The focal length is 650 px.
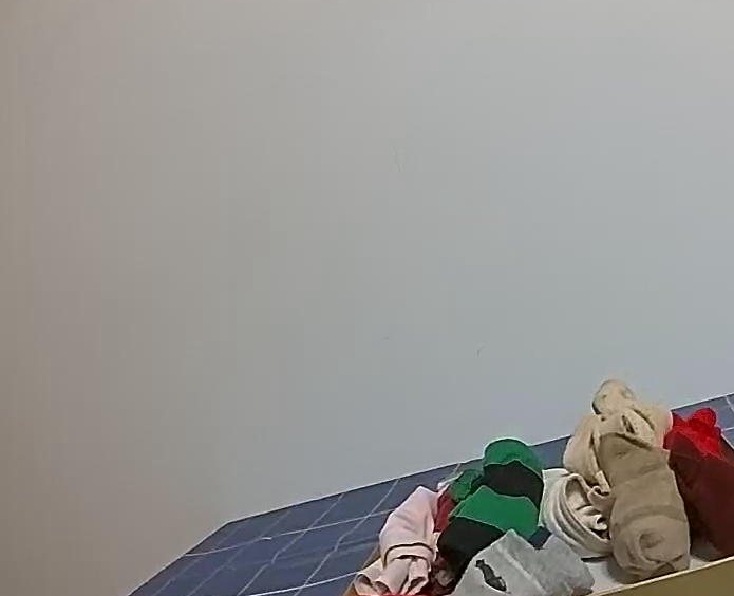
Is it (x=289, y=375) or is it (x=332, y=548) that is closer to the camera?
(x=332, y=548)

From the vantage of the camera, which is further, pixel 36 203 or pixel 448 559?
pixel 36 203

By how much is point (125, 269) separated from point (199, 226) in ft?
0.504

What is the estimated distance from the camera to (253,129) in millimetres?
867

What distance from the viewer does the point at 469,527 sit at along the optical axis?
412mm

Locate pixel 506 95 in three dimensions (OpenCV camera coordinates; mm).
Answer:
(157, -252, 761)

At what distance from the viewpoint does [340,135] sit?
82.6cm

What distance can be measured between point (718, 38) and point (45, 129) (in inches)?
40.31

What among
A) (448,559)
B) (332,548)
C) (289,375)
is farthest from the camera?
(289,375)

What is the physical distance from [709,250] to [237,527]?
69.9 centimetres

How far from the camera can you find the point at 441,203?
791 millimetres

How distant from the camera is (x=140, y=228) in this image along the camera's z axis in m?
0.945

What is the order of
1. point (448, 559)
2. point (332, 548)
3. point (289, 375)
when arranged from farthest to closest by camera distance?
1. point (289, 375)
2. point (332, 548)
3. point (448, 559)

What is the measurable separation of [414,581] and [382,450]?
405 millimetres

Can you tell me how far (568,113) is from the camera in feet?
2.431

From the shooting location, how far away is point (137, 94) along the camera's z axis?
937 millimetres

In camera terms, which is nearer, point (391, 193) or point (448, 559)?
point (448, 559)

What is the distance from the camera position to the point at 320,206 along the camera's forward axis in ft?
2.751

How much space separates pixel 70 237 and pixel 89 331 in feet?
0.513

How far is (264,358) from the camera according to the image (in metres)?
0.879

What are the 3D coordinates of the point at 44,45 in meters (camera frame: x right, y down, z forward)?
(-0.595, -0.469, 1.005)

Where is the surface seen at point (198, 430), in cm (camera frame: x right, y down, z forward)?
(-25.5, 18.3, 93.1)

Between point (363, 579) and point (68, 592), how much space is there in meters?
0.990
